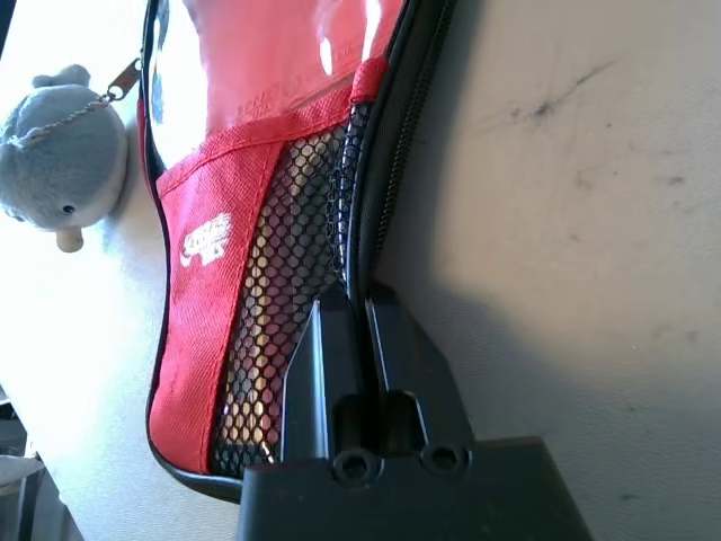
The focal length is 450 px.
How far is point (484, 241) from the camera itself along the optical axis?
127 mm

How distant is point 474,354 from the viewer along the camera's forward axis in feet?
0.408

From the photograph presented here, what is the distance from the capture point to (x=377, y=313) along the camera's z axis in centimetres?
10.7

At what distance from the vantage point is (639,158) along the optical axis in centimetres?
10.4

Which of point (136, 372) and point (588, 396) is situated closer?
point (588, 396)

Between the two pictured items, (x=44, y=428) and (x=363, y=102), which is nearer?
(x=363, y=102)

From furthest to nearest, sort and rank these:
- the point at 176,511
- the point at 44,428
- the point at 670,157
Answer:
the point at 44,428, the point at 176,511, the point at 670,157

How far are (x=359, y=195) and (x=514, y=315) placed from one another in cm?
5.3

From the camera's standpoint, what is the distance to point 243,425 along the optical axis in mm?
141

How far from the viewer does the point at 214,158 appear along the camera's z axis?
17.5 cm

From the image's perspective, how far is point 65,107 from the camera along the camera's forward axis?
0.841ft

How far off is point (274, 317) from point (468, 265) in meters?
0.061

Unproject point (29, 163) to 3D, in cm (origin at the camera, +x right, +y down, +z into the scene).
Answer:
(-18.1, -5.9, 24.5)

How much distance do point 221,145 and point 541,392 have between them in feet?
0.462

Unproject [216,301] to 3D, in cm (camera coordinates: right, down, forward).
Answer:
(-5.0, 1.1, 16.0)

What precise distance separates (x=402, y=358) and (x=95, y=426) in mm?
236

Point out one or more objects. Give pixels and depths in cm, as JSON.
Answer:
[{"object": "case", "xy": [254, 192], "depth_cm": 15.9}, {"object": "grey plush charm", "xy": [63, 157], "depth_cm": 25.2}]

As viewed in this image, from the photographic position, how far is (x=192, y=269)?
0.582 feet
